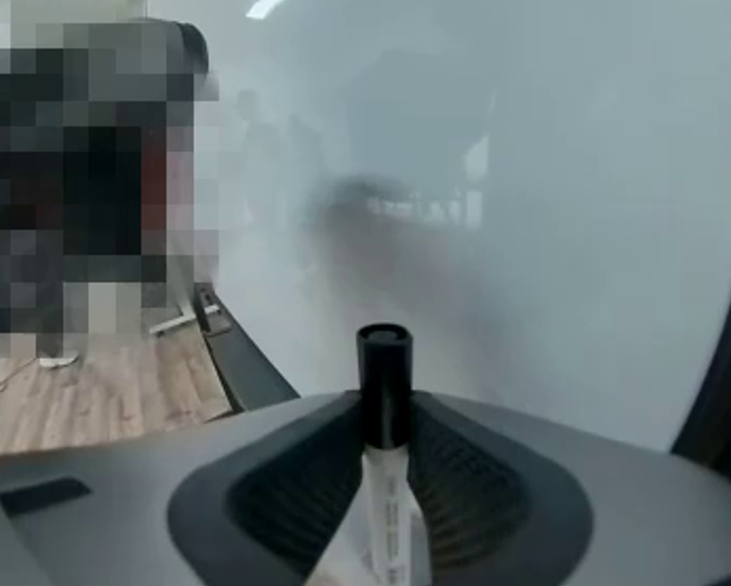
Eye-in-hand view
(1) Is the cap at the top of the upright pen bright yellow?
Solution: No, it's black.
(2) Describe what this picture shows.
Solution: A gripper holds a capped marker upright in front of a glossy, pale board, with a wood-look floor and a pixelated area on the left.
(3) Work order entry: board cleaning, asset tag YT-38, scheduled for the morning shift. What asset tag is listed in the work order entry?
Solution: The asset tag listed is YT-38.
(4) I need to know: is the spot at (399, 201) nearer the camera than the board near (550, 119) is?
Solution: no
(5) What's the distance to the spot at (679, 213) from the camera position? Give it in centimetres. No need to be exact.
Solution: 5
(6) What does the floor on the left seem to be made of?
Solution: It seems to be made of wood or wood-look planks.
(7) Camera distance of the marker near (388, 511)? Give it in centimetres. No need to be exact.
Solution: 12
